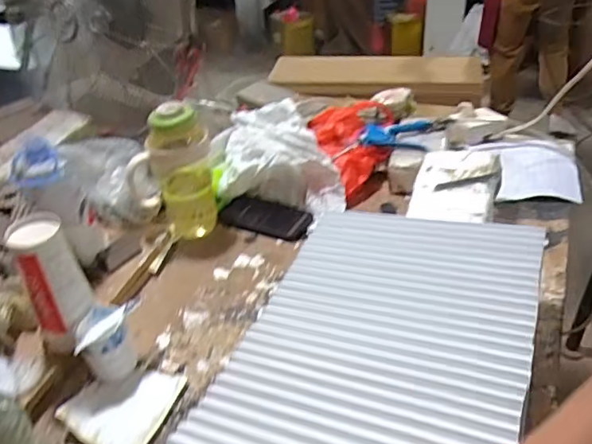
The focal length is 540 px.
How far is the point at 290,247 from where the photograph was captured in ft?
2.852

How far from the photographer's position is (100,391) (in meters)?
0.691

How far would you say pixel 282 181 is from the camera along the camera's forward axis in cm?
93.3

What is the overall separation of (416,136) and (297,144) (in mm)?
224

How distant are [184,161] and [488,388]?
1.809ft

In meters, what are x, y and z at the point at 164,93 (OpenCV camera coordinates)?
(-0.308, -0.300, 1.266)

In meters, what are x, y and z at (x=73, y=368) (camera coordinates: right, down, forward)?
(-0.286, 0.187, 0.696)

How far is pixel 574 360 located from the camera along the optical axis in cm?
139.7

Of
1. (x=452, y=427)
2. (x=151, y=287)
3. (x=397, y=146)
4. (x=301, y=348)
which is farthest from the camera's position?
(x=397, y=146)

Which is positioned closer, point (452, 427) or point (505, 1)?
point (452, 427)

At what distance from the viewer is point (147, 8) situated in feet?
3.231

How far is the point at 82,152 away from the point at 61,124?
11.9 cm

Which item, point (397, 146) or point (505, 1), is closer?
point (397, 146)

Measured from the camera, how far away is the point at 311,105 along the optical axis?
1092mm

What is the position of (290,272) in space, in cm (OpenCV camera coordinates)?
(-0.8, 7.6, 81.3)

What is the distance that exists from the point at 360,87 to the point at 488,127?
1095mm

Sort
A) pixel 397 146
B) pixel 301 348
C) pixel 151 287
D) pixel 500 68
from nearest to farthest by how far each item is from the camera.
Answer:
pixel 301 348 → pixel 151 287 → pixel 397 146 → pixel 500 68

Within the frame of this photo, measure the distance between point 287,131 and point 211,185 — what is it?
16.4cm

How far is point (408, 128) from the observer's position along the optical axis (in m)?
0.996

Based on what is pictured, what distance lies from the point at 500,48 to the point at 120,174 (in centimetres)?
189.1

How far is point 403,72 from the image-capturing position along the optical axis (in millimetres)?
2107

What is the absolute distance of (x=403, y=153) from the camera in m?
0.951

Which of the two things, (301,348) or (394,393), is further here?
(301,348)
